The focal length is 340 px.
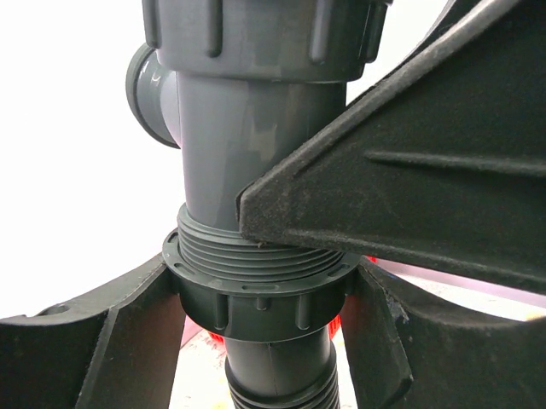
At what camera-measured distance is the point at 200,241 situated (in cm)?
9.6

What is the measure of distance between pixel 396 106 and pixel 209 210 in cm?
5.5

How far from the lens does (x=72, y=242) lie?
596mm

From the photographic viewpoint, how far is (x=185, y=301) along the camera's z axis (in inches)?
4.27

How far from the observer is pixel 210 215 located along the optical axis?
3.77 inches

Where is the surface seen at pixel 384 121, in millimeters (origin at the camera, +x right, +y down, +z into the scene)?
(25, -19, 72)

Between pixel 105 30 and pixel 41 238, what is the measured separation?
0.39 m

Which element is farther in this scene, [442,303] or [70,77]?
[70,77]

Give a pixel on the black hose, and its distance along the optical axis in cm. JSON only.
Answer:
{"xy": [277, 388], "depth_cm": 12.0}

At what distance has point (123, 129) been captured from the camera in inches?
25.33

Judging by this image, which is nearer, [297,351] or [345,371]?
[297,351]

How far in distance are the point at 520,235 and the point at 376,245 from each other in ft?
0.10

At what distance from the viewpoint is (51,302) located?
57.8cm

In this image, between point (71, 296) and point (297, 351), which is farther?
point (71, 296)

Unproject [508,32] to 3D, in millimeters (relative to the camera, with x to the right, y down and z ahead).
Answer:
(46, -33, 62)

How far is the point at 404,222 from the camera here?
3.02 inches

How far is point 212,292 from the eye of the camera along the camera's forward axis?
0.10m

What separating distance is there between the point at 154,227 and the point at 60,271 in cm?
19.0
